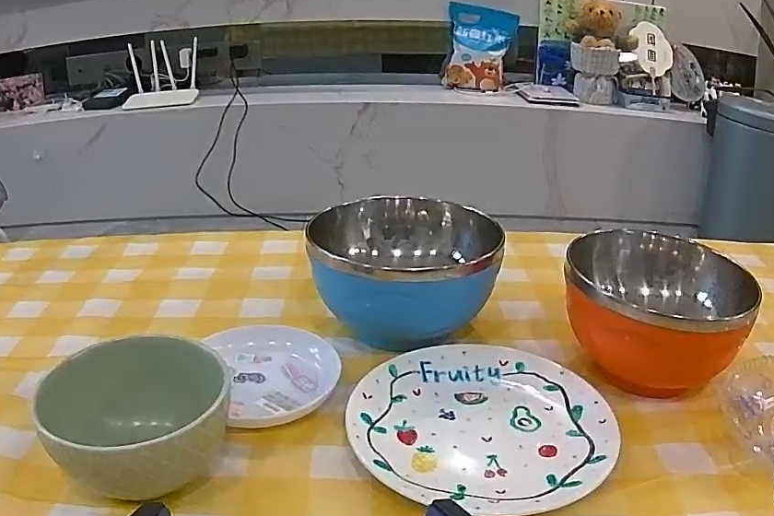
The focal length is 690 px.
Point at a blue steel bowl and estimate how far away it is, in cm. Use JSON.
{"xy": [403, 271], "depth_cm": 36.4}
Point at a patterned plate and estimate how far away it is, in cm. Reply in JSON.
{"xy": [489, 428], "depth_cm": 34.3}
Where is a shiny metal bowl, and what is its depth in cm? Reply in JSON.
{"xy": [659, 279], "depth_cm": 39.0}
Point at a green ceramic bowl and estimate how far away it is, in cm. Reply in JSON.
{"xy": [132, 416], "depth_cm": 34.9}
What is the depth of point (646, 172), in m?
1.55
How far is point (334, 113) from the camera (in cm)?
157.9
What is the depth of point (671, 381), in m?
0.34
